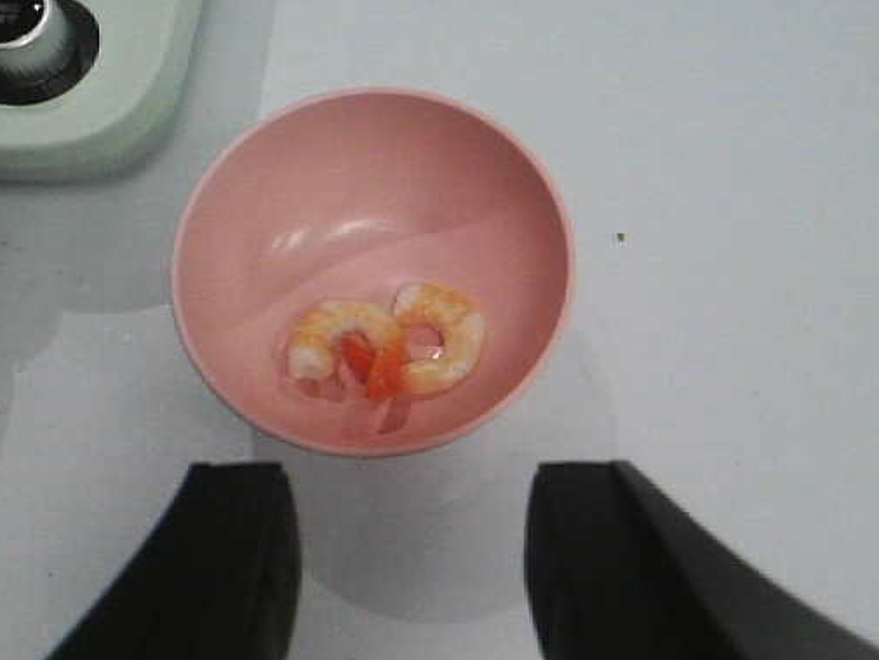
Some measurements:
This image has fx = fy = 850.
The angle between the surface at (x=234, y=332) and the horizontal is 64 degrees.
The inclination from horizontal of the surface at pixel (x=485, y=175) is 64 degrees.
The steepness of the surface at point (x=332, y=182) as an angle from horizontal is 60 degrees.
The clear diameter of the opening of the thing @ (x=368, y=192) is 12.7 cm.
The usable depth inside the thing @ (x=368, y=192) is 5.0 cm.
